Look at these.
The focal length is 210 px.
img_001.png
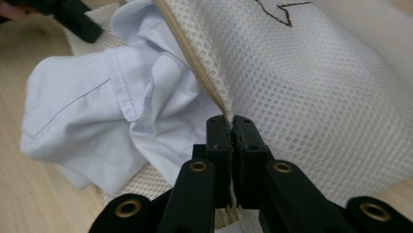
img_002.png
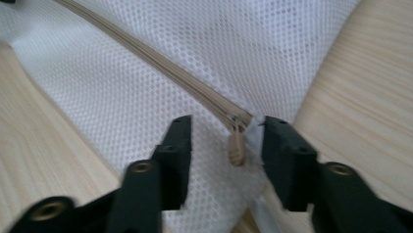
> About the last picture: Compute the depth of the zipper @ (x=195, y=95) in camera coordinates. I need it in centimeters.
That's 11.8 cm.
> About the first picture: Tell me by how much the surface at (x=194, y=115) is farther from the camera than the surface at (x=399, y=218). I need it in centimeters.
The surface at (x=194, y=115) is farther by 8.8 cm.
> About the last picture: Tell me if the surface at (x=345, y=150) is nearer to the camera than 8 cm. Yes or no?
no
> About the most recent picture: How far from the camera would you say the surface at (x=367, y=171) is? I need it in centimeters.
Looks like 12.4 cm.
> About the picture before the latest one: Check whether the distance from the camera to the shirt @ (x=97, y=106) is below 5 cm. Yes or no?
no
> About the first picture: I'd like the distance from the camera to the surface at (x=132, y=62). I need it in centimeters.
Maybe 14.4 cm.
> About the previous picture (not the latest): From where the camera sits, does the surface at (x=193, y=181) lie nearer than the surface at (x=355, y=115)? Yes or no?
yes
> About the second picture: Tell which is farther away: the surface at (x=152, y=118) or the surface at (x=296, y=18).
The surface at (x=296, y=18) is the more distant one.
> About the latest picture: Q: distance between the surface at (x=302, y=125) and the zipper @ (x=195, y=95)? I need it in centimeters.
About 7.6 cm apart.
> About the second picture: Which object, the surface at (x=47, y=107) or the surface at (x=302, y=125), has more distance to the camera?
The surface at (x=47, y=107) is the farther one.
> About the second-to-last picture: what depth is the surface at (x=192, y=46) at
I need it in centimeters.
Roughly 9.8 cm from the viewpoint.
